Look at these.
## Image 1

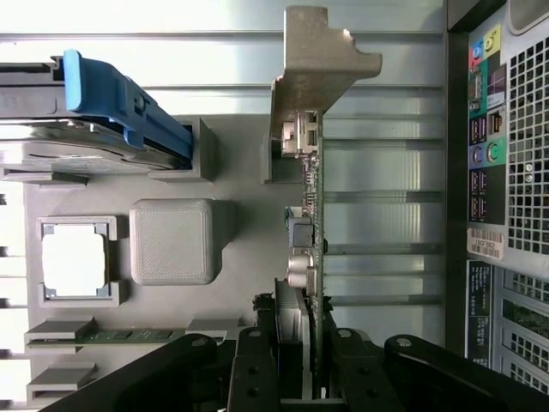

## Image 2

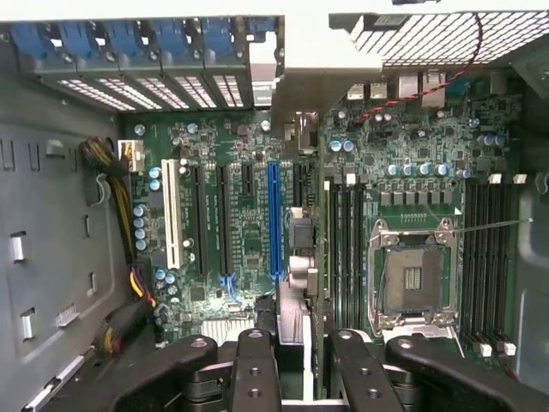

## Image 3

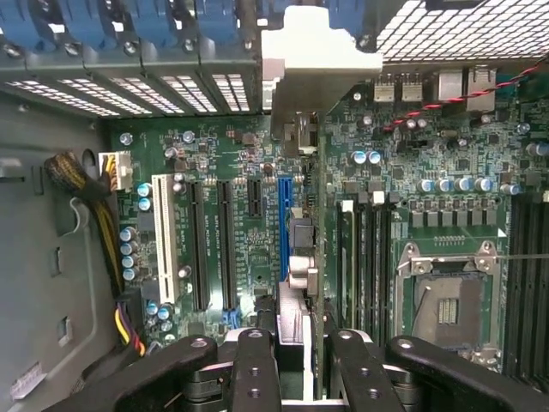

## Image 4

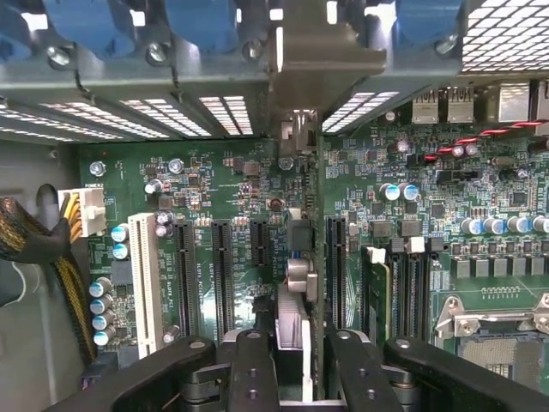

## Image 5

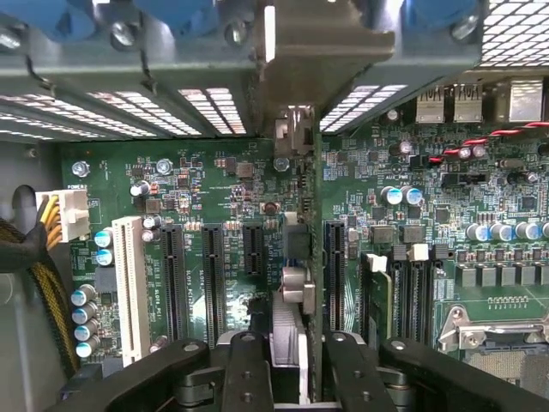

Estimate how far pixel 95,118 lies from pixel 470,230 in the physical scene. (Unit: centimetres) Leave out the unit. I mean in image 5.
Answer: 17.8
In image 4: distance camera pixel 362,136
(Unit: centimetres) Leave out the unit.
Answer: 18.2
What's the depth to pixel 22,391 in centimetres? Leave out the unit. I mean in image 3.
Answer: 14.8
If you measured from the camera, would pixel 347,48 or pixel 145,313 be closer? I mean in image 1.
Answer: pixel 347,48
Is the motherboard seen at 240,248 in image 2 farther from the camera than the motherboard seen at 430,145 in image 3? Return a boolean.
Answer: true
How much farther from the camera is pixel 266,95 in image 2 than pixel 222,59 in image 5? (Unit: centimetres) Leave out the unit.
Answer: 16.5
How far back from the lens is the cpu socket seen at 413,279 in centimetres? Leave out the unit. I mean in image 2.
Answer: 28.7
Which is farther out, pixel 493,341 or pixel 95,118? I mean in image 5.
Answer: pixel 493,341
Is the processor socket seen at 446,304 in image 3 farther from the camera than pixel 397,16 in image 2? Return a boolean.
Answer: true
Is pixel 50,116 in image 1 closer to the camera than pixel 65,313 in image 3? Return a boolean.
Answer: true
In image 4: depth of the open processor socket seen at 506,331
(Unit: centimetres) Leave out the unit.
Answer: 19.2
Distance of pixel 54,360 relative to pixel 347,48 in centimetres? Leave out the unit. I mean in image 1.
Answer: 29.1
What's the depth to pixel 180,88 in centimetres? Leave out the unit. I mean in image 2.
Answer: 19.8
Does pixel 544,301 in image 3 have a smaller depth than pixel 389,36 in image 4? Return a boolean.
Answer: false
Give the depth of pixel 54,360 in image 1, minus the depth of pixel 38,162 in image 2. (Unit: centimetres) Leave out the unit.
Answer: 7.7
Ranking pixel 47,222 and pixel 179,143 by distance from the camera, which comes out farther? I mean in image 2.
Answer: pixel 179,143
